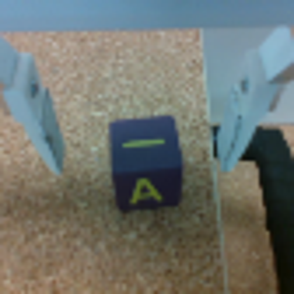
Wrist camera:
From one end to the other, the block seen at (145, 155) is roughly 4.6 cm.
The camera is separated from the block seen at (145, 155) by 17.6 cm.
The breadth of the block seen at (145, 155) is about 3.1 cm.
